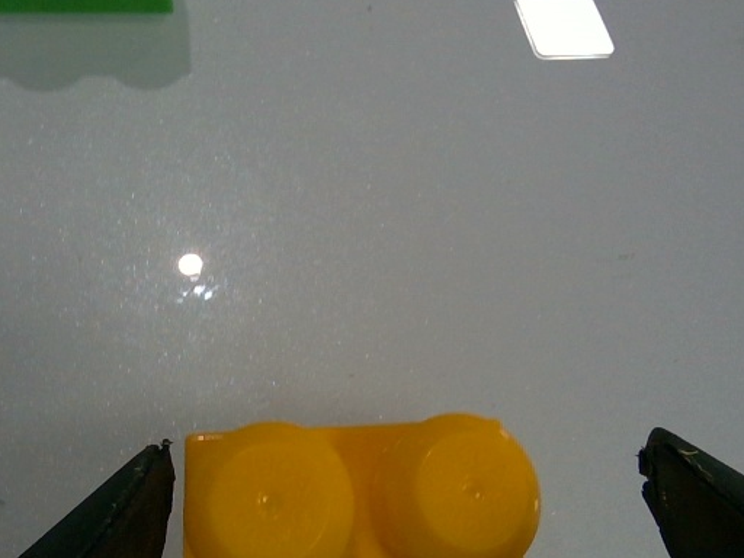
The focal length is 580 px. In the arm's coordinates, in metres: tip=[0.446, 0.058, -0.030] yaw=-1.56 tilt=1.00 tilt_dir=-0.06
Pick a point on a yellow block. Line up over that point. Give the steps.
Yellow block: pixel (361, 513)
Going straight down, the gripper lands at: (390, 435)
Error right in the picture ~ -0.006 m
Error up in the picture ~ -0.013 m
Picture right, in the arm's axes = (cos(yaw), sin(yaw)) = (cos(-1.56), sin(-1.56)) = (0.011, -1.000)
Picture up, in the arm's axes = (-sin(yaw), cos(yaw)) = (1.000, 0.011)
Move = error right * picture right + error up * picture up = -0.006 * (0.011, -1.000) + (-0.013) * (1.000, 0.011) = (-0.013, 0.006) m
New position = tip + move = (0.446, 0.058) + (-0.013, 0.006) = (0.433, 0.064) m
Length of the move = sqrt((-0.013)**2 + 0.006**2) = 0.014 m
Lined up already (within 0.02 m)? 0.014 < 0.02, so yes
